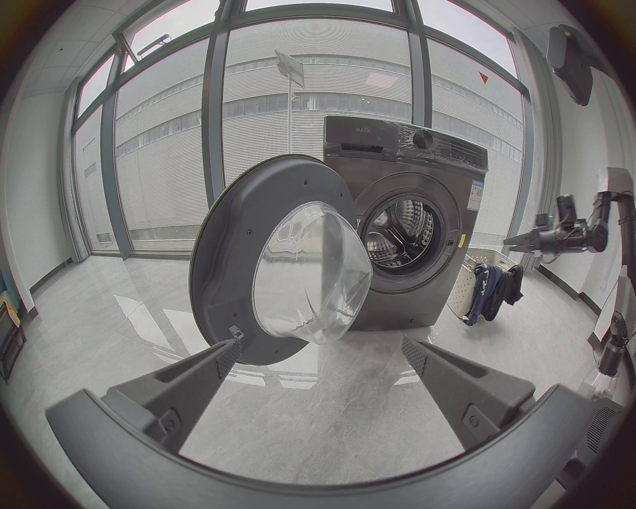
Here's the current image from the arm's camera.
Query: How far does the camera sit from the surface at x=403, y=375, in mm?
Result: 544
Query: depth from camera for the surface at x=410, y=244
(Unit: mm)
Result: 638
Query: Tell which is farther away: the surface at x=368, y=114 or the surface at x=433, y=148.
Result: surface at x=368, y=114
Query: Compared with the surface at x=317, y=133, is the surface at x=448, y=145 closer to the camera? Return a boolean.
Result: true
Query: Distance of the surface at x=166, y=168 from the lens, in mm?
Result: 1093
